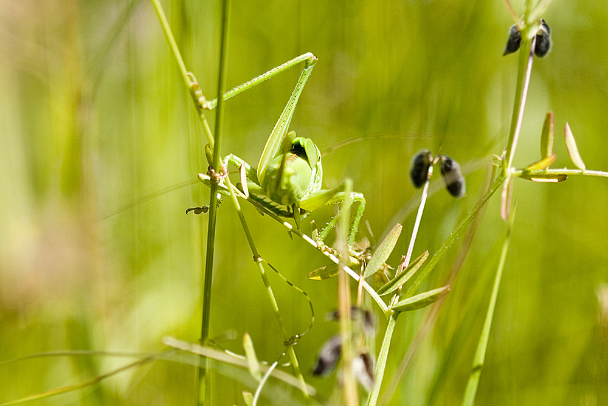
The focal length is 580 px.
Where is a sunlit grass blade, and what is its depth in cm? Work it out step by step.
Pixel: (234, 361)
Endpoints: (163, 338), (315, 390)
Span in the image = sqrt((315 - 163)**2 + (390 - 338)**2) = 161 px
Physical span ~ 2.8 cm
Depth = focal length * physical span / span in the image = 580 * 2.8 / 161 = 10.1 cm
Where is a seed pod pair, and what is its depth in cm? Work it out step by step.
Pixel: (445, 170)
Endpoints: (411, 161), (465, 185)
Span in the image = sqrt((465 - 411)**2 + (185 - 161)**2) = 59 px
Physical span ~ 1.1 cm
Depth = focal length * physical span / span in the image = 580 * 1.1 / 59 = 10.8 cm
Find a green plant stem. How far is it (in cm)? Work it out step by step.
Pixel: (519, 97)
Endpoints: (506, 176), (526, 22)
Span in the image = sqrt((526 - 506)**2 + (176 - 22)**2) = 155 px
Physical span ~ 2.6 cm
Depth = focal length * physical span / span in the image = 580 * 2.6 / 155 = 9.7 cm
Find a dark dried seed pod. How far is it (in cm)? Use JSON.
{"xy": [356, 317], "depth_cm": 9.4}
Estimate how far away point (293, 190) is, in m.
0.108
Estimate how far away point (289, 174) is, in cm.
10.7
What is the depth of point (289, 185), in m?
0.107
